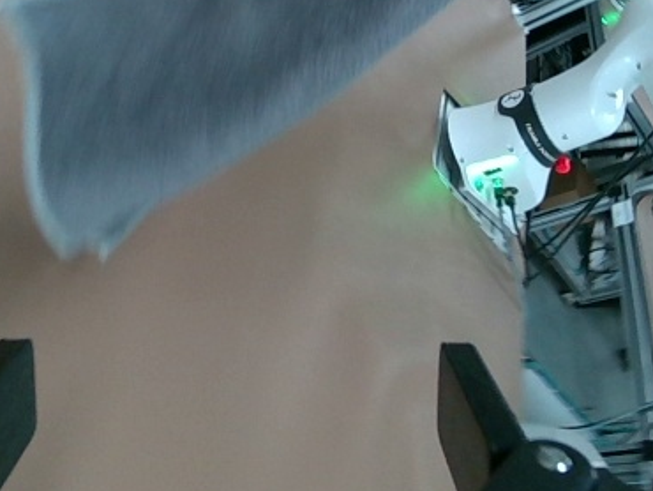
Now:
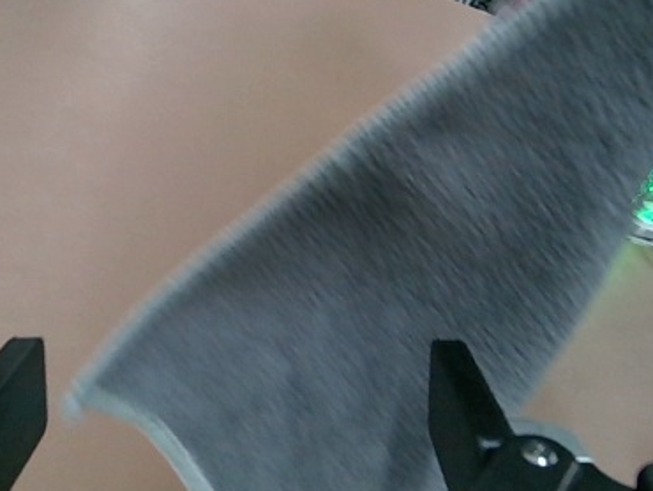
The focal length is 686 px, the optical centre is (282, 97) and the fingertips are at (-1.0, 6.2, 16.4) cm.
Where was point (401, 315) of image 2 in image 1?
[184, 74]
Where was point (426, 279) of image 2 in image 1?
[206, 61]
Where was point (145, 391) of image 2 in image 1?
[38, 32]
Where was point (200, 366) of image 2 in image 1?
[71, 38]
